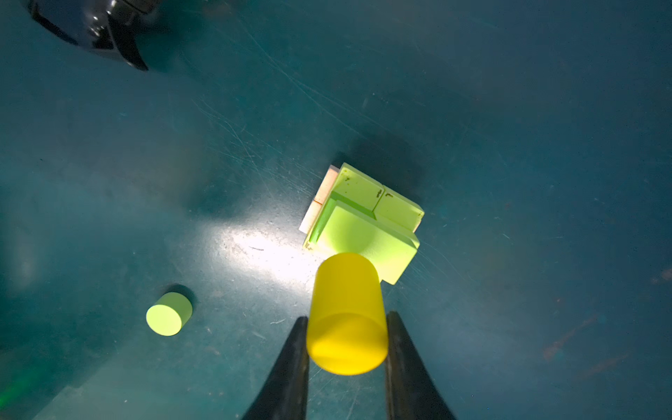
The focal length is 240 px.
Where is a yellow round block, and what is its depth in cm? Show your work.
Location: (347, 291)
Opposite edges: (310, 313), (384, 313)
Size in pixels = 384 − 310 = 74 px
Actual size ≈ 2.7 cm
Depth = focal length × actual size / size in pixels = 240 × 2.7 / 74 = 8.8 cm
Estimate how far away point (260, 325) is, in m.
0.215
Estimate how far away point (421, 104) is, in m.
0.161
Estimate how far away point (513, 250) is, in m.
0.187
